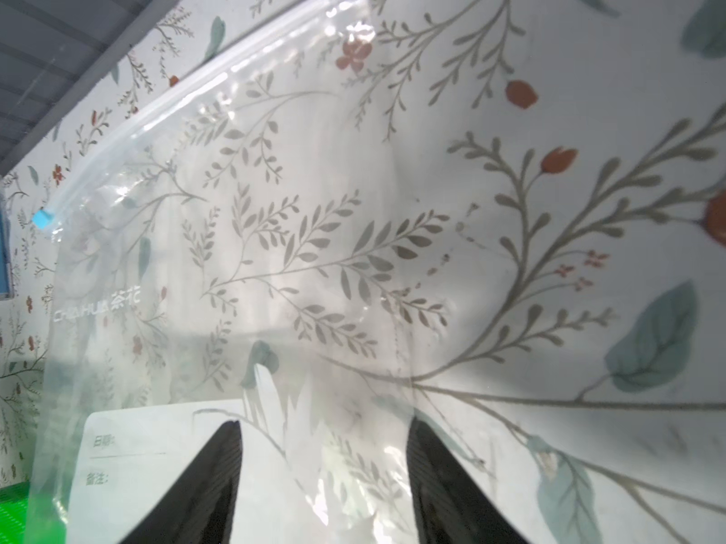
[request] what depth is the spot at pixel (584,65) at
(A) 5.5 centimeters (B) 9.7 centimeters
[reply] B
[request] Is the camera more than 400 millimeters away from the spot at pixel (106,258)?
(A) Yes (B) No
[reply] B
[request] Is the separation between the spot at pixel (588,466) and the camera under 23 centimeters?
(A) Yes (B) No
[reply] A
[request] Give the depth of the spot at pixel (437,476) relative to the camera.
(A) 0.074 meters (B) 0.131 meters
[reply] A
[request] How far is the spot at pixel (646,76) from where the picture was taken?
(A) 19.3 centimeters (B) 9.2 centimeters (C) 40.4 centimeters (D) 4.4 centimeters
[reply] B
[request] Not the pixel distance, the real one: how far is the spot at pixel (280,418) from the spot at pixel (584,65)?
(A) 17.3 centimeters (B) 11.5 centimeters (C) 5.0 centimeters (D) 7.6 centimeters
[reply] A
